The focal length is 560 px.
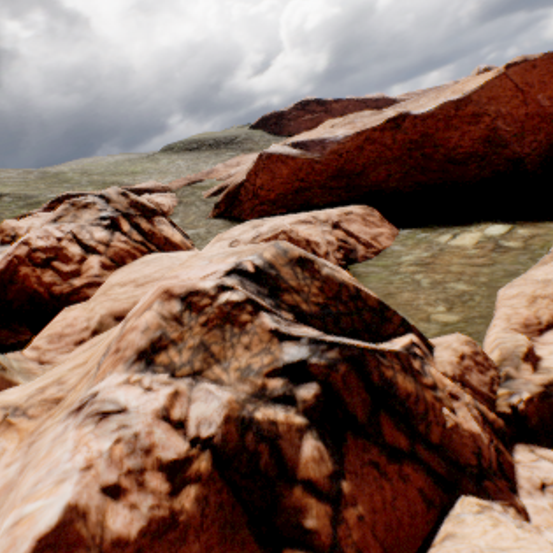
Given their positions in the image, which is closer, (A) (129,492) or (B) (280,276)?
(A) (129,492)

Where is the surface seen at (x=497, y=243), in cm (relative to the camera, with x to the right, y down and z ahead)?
(1242, -217, 3481)

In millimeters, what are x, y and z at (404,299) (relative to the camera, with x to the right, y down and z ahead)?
(5836, 904, 28313)

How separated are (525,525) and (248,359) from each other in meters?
6.42

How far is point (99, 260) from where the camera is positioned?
1265 inches

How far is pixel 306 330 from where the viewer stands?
46.8 feet

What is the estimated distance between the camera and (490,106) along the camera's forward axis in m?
43.8

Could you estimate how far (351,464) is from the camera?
1187cm

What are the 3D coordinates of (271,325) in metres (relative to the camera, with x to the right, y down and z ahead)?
(-0.22, 1.11, 13.77)

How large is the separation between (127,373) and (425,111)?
37.1 metres

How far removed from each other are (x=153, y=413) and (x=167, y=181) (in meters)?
57.9

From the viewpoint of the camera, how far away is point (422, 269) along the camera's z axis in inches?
1269

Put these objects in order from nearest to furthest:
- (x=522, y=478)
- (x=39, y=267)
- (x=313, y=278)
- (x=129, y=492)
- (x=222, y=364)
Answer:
(x=129, y=492) → (x=222, y=364) → (x=522, y=478) → (x=313, y=278) → (x=39, y=267)

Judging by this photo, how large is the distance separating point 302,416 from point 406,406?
3.02 metres

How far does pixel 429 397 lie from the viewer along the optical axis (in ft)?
47.8

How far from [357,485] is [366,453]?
0.85m

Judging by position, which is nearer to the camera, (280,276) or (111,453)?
(111,453)

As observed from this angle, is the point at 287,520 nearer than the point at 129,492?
No

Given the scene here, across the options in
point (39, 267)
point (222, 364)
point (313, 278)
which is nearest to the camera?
point (222, 364)

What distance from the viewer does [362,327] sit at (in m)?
16.8

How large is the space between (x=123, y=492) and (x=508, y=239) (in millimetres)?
30535

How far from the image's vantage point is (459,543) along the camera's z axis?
11.1 metres

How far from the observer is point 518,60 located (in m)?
45.0
